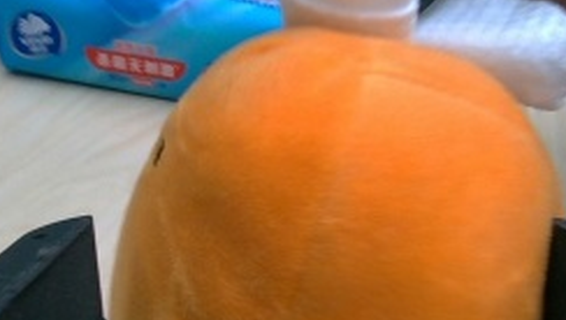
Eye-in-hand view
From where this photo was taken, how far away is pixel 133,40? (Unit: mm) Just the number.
297

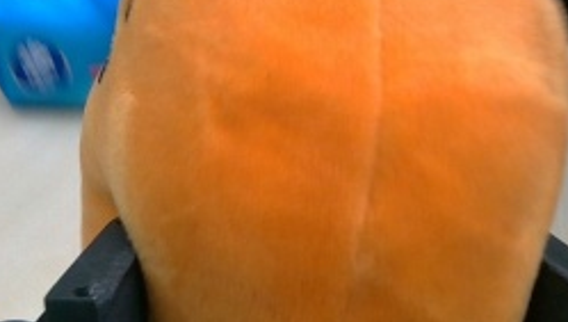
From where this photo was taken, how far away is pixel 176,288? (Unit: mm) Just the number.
69

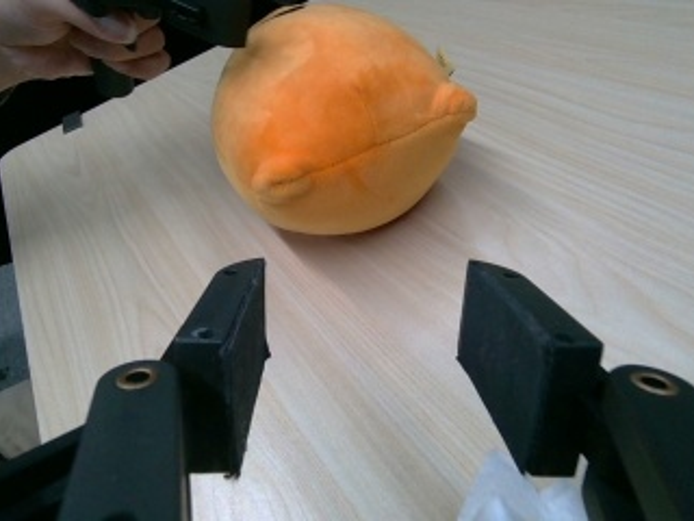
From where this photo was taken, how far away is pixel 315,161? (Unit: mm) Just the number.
206

